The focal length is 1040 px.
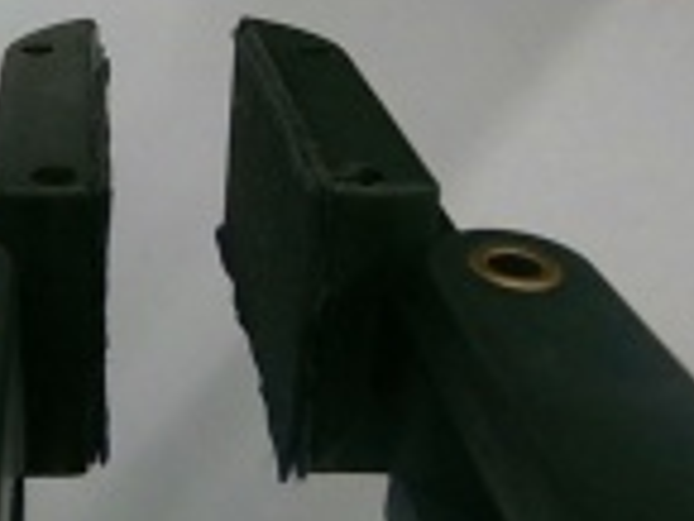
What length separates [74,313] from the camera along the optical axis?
0.08 metres

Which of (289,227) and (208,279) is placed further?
(208,279)

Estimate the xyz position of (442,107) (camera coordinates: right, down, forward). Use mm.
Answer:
(15, -26, 180)

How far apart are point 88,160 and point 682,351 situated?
11.7 centimetres

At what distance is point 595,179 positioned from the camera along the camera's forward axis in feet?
0.60

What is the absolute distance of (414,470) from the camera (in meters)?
0.09

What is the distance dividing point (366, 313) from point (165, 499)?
6.8 cm

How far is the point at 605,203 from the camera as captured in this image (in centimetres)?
18.1

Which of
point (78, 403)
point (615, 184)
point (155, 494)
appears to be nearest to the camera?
point (78, 403)

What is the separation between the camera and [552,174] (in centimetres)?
18.1

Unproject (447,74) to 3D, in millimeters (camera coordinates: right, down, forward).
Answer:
(16, -32, 183)

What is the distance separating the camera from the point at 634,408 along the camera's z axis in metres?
0.07

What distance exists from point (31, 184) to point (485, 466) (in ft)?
0.13

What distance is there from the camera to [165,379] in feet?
0.49

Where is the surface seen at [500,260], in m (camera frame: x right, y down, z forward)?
(0.011, 0.000, 0.083)

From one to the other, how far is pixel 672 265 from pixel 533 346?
0.12 metres

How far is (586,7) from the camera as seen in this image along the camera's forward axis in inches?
7.76

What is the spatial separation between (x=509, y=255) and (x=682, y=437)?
0.068 ft

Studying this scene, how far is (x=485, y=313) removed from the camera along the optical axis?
0.248 feet

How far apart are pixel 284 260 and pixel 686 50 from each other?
0.435 ft

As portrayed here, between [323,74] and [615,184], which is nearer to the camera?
[323,74]

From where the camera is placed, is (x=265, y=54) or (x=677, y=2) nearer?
(x=265, y=54)

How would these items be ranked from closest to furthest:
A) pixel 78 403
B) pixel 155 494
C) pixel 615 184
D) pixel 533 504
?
pixel 533 504 < pixel 78 403 < pixel 155 494 < pixel 615 184
